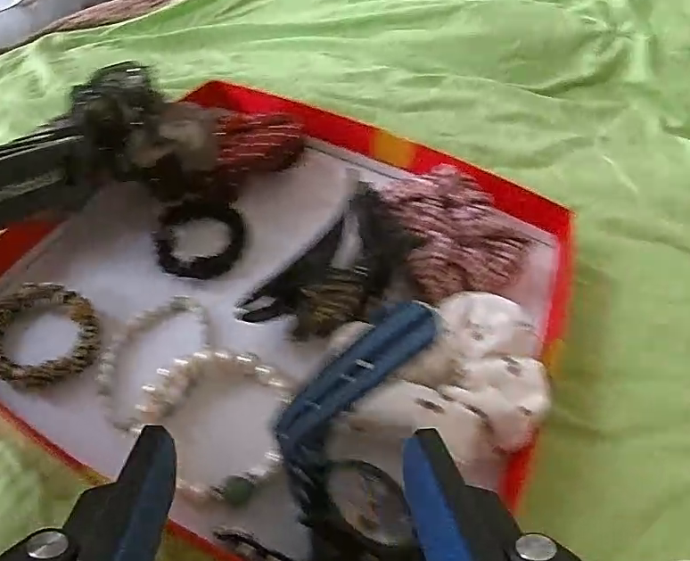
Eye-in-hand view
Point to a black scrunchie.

(201, 240)

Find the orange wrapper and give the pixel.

I can't see the orange wrapper here.

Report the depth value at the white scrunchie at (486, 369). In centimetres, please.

Looks like 21.4 cm.

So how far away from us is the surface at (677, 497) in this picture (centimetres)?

It's about 21.6 cm away.

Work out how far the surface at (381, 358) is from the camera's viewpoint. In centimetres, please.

I'd estimate 17.0 cm.

